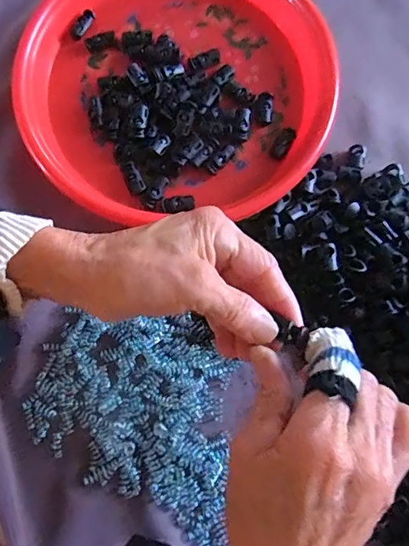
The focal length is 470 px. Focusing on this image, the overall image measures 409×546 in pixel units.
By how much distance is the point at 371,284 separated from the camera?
0.338 metres

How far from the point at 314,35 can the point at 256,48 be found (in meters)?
0.055

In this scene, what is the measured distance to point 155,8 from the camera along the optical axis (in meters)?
0.393

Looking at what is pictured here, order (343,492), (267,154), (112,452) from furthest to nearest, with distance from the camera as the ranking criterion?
1. (267,154)
2. (112,452)
3. (343,492)

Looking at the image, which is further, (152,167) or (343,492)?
(152,167)

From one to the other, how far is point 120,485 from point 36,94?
1.012 feet

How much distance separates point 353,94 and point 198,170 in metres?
0.150

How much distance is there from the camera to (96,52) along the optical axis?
38.8 centimetres

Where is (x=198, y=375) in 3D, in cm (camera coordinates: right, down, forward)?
(-0.6, 7.4, 35.0)

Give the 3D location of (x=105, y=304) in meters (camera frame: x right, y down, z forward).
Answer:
(-0.054, 0.016, 0.249)

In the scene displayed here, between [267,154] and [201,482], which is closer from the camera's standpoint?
[201,482]

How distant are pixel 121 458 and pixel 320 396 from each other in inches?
6.96

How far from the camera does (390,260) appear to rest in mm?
340

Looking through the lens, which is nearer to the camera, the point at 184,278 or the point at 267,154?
the point at 184,278

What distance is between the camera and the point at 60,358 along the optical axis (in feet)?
1.137

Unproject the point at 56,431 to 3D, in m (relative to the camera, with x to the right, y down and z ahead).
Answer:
(-0.108, 0.113, 0.341)

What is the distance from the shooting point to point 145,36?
1.267 feet

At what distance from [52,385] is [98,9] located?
318mm

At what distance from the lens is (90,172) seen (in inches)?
14.61

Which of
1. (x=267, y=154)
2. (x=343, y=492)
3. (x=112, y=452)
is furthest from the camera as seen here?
(x=267, y=154)

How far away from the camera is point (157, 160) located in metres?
0.366

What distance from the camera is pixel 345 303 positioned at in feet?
1.117

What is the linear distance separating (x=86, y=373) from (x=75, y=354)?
0.017 m
